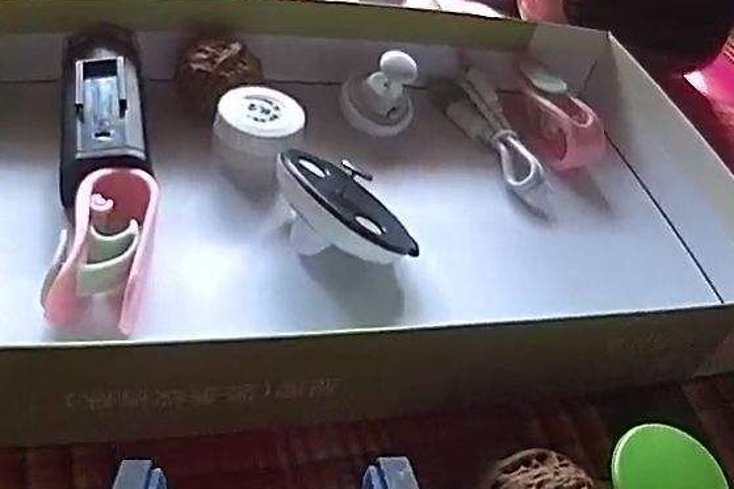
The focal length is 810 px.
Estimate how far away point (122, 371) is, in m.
0.157
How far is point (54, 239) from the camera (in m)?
0.216
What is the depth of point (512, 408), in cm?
20.4
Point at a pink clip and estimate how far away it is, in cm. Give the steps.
Position in the image: (99, 258)
Endpoints: (61, 239), (147, 259)
Size in the image = √((147 - 61)² + (259 - 239)²) = 88 px
Real size ≈ 2.2 cm
Distance from the camera = focal length · real size / size in the image = 810 · 2.2 / 88 = 20.3 cm
